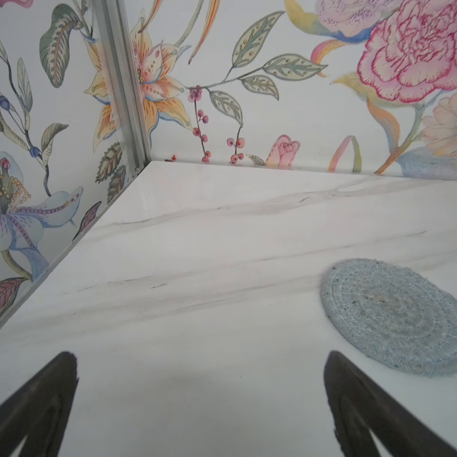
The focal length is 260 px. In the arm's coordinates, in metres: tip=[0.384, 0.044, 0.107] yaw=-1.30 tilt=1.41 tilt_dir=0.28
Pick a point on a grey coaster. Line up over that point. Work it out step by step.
Grey coaster: at (403, 321)
Spot straight below the gripper: below the image
Error right in the image ≈ 0.164 m
Error up in the image ≈ 0.078 m
Image right, in the arm's axes = (cos(yaw), sin(yaw)) = (cos(-1.30), sin(-1.30)) = (0.267, -0.964)
Image up, in the arm's axes = (-sin(yaw), cos(yaw)) = (0.964, 0.267)
Move = error right · image right + error up · image up = 0.164 · (0.267, -0.964) + 0.078 · (0.964, 0.267) = (0.119, -0.137) m
Target = tip + move = (0.384, 0.044) + (0.119, -0.137) = (0.503, -0.093) m
Length of the move = √(0.119² + (-0.137)²) = 0.181 m
Lined up already (within 0.02 m)? 0.181 ≥ 0.02, so no
